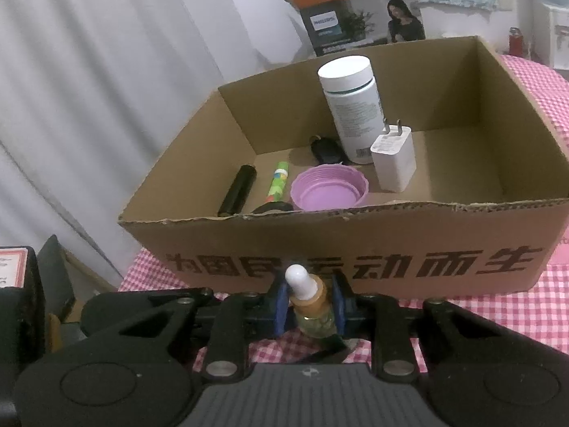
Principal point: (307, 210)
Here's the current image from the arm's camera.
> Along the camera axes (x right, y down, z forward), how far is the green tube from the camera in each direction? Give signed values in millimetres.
[-34, -25, 311]
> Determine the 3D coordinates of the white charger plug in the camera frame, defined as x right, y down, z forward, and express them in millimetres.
[68, -37, 242]
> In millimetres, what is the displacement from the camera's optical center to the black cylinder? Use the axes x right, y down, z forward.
[-78, -13, 316]
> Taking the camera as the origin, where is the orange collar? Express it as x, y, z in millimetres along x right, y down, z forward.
[0, 41, 124]
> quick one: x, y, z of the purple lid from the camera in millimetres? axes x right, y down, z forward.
[16, -11, 279]
